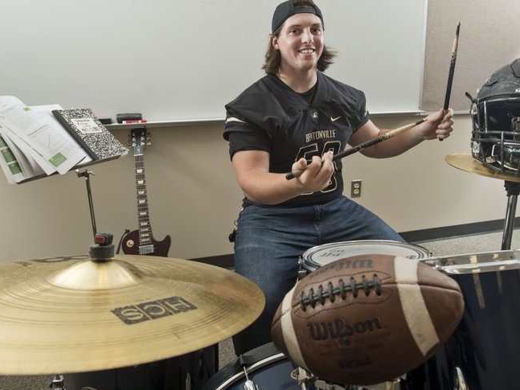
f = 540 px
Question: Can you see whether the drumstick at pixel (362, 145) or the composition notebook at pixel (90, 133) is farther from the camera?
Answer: composition notebook

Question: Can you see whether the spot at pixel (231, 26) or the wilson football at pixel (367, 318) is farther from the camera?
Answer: spot at pixel (231, 26)

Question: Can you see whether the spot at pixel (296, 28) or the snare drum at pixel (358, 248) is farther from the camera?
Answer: spot at pixel (296, 28)

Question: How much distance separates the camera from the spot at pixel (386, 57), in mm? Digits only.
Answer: 2511

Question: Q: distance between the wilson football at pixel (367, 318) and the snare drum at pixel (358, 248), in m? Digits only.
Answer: 0.566

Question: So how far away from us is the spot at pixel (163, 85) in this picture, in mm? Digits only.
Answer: 2181

